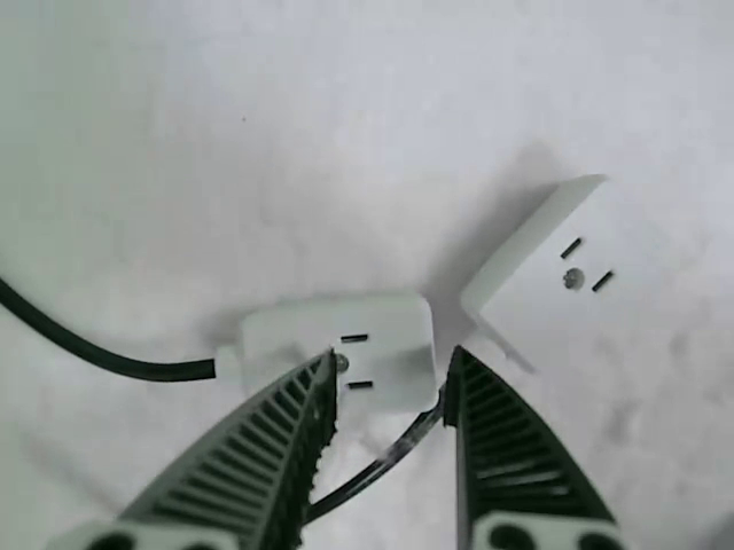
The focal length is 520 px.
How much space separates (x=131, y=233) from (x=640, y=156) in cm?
13.7

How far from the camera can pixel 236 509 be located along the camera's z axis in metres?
0.08

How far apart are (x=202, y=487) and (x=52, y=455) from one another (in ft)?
0.28

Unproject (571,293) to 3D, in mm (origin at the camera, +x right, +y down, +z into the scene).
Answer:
(52, 6, 126)

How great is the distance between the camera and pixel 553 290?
0.13m

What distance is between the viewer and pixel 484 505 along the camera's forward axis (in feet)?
0.27

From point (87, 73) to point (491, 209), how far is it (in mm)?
109

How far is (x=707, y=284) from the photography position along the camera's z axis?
0.15 m

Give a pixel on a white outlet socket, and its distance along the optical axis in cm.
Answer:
[345,345], 12.5 cm

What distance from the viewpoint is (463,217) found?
141 millimetres

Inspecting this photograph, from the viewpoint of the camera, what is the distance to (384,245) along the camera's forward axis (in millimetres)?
141

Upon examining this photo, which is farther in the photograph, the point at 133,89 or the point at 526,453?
the point at 133,89

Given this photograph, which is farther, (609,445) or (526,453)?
(609,445)

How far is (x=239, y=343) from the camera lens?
5.02 inches

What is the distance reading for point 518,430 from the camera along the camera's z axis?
0.312 feet

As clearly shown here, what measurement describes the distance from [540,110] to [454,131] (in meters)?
0.02

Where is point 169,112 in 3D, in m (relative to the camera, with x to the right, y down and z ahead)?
(-0.047, -0.040, 0.133)
